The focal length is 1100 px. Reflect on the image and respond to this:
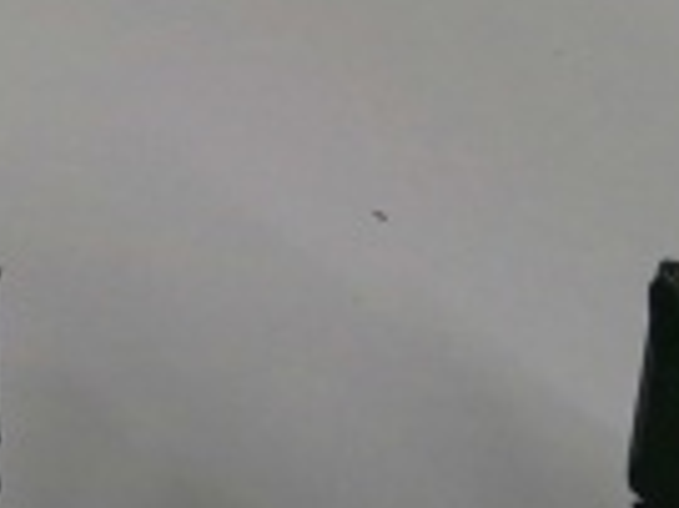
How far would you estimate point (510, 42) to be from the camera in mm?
204

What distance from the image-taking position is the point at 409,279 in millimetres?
164

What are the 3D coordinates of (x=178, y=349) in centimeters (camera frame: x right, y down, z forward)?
(-2.2, 1.3, 14.7)

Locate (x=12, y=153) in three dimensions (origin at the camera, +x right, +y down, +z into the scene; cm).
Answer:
(-5.0, -1.5, 16.2)

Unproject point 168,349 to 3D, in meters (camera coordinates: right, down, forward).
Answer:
(-0.023, 0.013, 0.147)

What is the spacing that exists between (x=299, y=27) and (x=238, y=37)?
1.2 centimetres

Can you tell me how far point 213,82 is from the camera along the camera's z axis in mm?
181

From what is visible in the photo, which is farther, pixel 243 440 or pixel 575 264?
pixel 575 264

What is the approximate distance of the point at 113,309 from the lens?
14.9 centimetres

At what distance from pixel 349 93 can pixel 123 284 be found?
5.6 centimetres

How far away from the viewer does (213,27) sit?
0.190 meters

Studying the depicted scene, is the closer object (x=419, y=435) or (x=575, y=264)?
(x=419, y=435)

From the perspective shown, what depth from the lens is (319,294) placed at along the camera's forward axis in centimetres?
15.8

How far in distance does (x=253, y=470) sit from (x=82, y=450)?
0.86 inches

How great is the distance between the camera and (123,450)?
13.6cm

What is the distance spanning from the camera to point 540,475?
14.8cm

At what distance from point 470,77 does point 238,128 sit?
0.045 m

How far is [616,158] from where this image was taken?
0.190 meters

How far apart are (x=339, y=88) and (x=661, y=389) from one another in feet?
0.340
